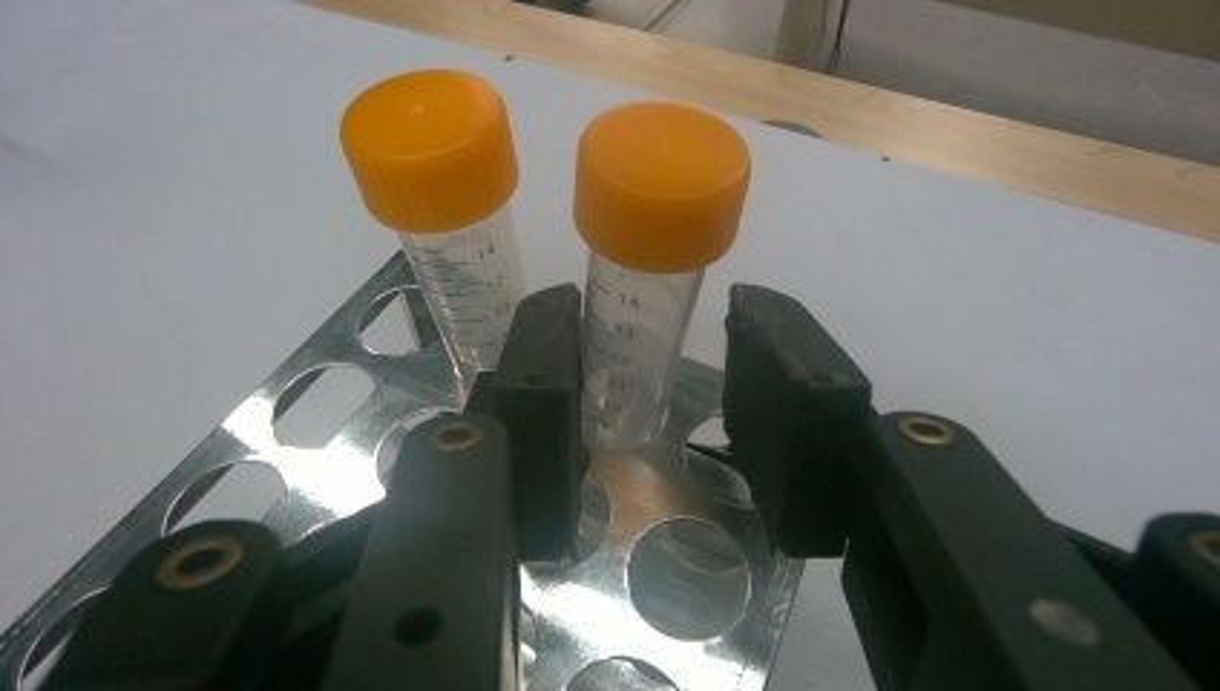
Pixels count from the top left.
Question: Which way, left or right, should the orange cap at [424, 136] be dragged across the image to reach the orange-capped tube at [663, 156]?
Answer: right

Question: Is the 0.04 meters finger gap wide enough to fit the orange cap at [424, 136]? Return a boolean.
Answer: True

